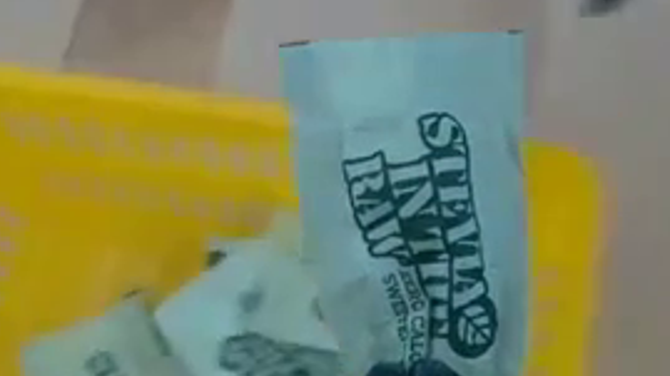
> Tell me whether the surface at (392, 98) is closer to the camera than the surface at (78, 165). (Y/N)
Y
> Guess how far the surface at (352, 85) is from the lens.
approx. 11.4 cm
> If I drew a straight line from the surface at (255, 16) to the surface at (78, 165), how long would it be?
approx. 7.8 cm
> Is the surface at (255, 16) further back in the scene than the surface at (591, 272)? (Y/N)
Y
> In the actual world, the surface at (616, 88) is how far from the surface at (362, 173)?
approx. 14.2 cm
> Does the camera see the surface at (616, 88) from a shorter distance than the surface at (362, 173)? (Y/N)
N
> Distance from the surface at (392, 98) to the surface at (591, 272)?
approx. 6.3 cm
